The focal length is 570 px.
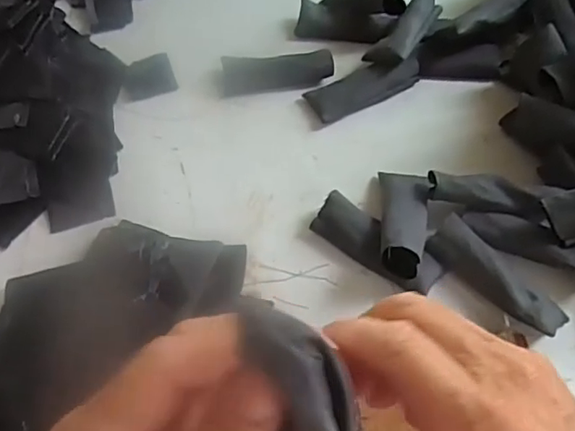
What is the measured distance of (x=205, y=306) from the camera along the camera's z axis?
410 mm

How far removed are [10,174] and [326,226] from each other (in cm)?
27.3

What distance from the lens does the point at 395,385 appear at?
6.71 inches

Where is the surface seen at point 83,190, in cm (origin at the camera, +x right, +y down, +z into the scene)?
(-17.7, -2.2, 49.1)

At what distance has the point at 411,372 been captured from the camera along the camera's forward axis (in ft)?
0.550

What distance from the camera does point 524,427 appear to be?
0.155 metres

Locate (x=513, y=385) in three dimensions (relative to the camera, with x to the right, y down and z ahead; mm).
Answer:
(65, 49, 167)

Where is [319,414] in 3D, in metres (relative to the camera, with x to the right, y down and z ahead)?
(0.008, 0.049, 0.143)

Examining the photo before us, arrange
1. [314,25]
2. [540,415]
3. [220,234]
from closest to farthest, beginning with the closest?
[540,415] → [220,234] → [314,25]

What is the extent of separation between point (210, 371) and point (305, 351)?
0.031m

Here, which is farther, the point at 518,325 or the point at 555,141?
the point at 555,141

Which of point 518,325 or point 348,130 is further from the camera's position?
point 348,130

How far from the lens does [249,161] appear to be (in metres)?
0.514

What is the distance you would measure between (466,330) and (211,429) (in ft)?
0.294

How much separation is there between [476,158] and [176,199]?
0.262m

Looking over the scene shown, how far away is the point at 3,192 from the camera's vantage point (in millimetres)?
476

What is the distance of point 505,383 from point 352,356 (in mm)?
45

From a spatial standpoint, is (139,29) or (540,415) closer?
(540,415)

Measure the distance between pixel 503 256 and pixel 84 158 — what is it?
355mm

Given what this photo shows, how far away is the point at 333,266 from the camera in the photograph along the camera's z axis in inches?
17.62

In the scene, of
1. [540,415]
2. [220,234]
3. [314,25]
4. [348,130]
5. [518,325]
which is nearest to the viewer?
[540,415]

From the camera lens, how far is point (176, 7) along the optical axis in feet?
2.092

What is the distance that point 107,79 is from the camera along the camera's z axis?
0.558 m
